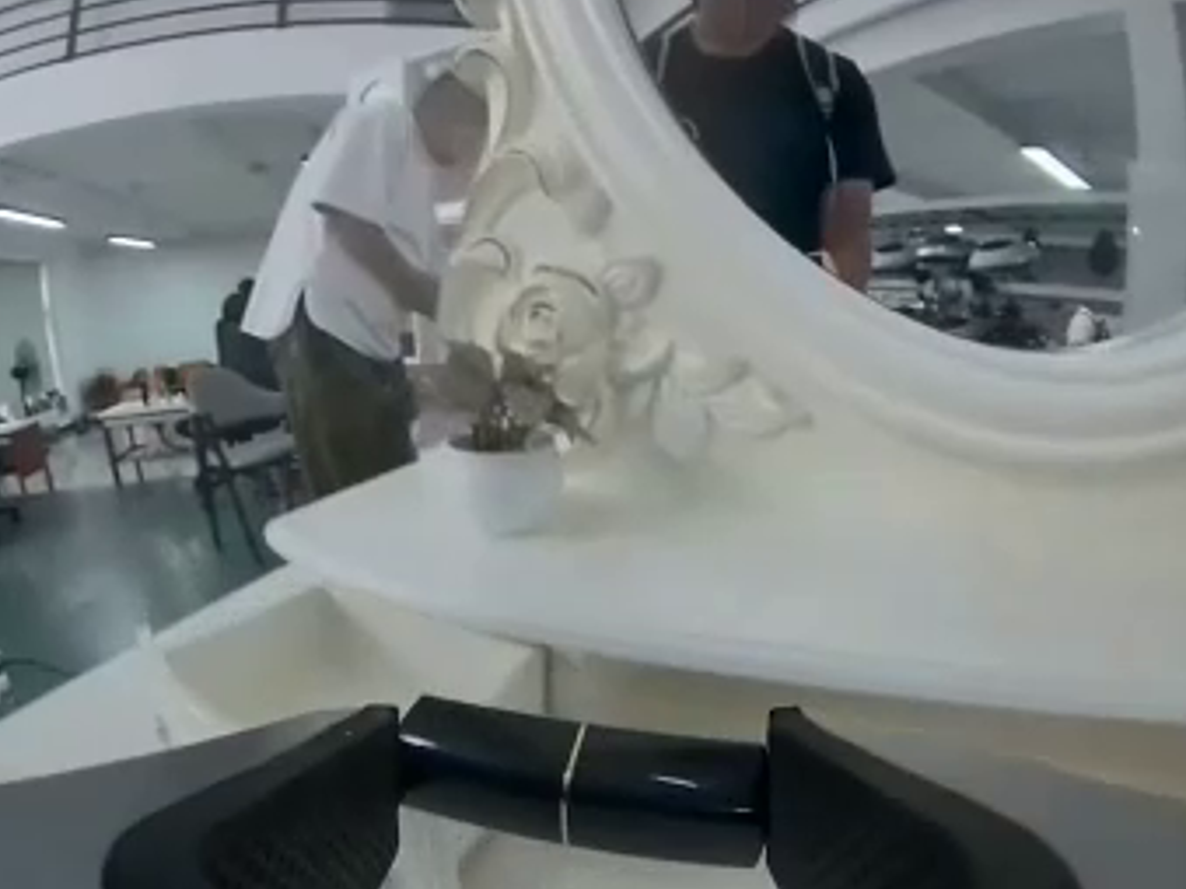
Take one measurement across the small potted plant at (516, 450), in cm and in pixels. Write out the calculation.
True size: about 9.7 cm
Edges: (464, 345), (550, 517)
Size in the image = sqrt((550 - 464)^2 + (517 - 345)^2) = 192 px
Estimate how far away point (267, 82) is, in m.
2.479
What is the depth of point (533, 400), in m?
0.247
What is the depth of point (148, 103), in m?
2.259
